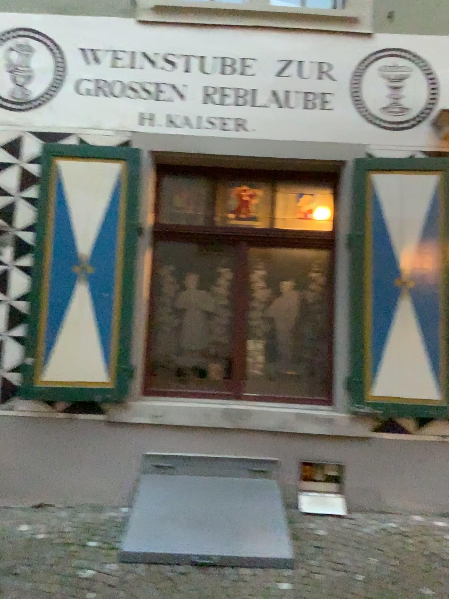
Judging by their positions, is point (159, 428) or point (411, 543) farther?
point (159, 428)

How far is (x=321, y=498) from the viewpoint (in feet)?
12.4

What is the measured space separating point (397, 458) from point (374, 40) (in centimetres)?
321

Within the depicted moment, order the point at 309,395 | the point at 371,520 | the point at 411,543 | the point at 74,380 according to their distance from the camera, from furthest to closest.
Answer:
the point at 309,395
the point at 74,380
the point at 371,520
the point at 411,543

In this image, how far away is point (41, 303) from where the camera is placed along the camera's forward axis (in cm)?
395

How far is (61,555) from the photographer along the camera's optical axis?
3.08 m

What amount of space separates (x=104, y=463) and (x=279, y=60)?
3.36m

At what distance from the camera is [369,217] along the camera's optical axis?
3988mm

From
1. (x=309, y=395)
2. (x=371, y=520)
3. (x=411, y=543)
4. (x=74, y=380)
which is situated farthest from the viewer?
(x=309, y=395)

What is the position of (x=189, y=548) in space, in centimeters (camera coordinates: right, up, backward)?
(-20, -139, -301)

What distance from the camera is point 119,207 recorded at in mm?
4018

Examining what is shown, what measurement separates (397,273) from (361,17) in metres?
2.09

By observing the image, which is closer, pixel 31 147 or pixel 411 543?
pixel 411 543

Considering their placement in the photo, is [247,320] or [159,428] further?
[247,320]

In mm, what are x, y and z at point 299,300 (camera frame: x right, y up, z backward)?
(593, -9, -4235)

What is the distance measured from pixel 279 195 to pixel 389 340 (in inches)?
59.9

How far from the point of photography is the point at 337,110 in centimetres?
417

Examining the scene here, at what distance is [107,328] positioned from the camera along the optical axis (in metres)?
3.90

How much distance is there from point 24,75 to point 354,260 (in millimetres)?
2976

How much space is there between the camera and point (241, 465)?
3.83 m

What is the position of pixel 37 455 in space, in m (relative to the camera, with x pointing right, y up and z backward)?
(-1.35, -1.13, -3.87)

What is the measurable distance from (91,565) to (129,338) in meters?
1.52

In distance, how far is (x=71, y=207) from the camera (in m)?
4.01
